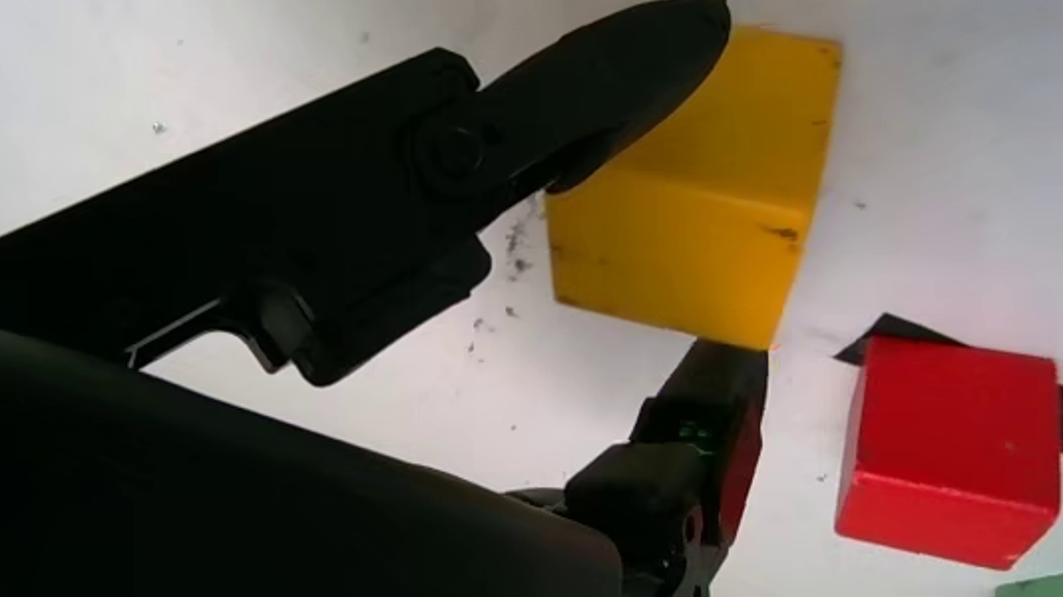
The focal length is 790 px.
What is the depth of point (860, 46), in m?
0.160
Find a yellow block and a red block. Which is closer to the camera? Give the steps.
Yellow block: at (695, 205), depth ≈ 14.1 cm
Red block: at (948, 450), depth ≈ 20.3 cm
Depths: 14.1 < 20.3
Closer to the camera: yellow block
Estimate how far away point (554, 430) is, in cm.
35.5
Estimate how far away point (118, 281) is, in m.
0.071
